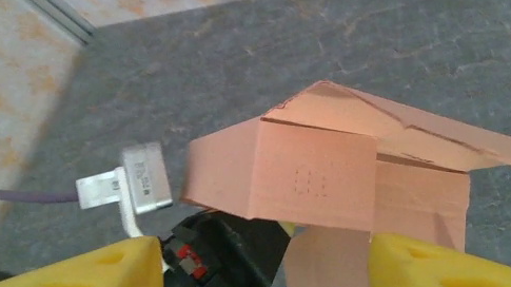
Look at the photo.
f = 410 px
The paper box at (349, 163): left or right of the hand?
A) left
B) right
B)
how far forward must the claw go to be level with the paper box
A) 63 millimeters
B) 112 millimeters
A)
